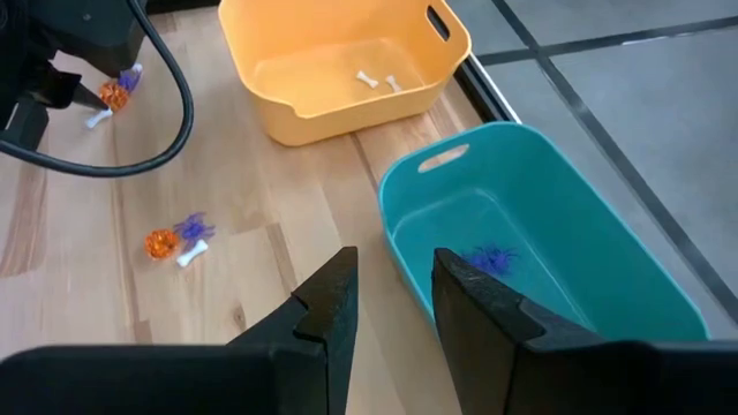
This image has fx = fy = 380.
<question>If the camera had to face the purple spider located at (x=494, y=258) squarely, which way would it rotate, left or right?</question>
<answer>right</answer>
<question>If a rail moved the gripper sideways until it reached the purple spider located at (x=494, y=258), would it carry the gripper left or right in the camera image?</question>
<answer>right</answer>
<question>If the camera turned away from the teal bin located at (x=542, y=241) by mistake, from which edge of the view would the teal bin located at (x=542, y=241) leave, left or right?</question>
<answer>right</answer>
